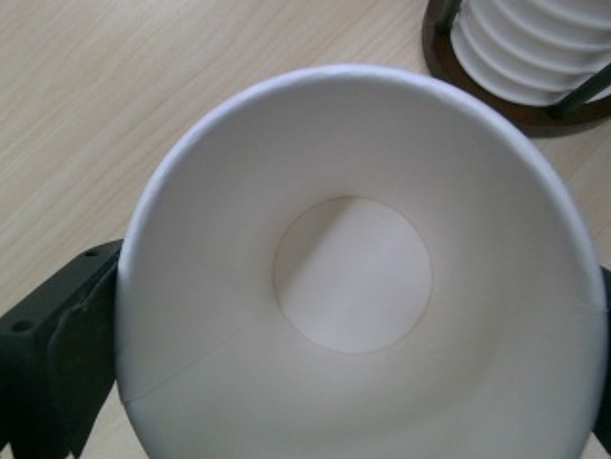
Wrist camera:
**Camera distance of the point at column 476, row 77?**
19.2 cm.

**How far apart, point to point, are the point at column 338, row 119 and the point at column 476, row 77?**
14.6 cm.

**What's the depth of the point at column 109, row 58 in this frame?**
22.2 cm.

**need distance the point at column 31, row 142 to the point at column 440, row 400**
23.1 cm.

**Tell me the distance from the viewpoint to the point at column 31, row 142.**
21.3 cm.

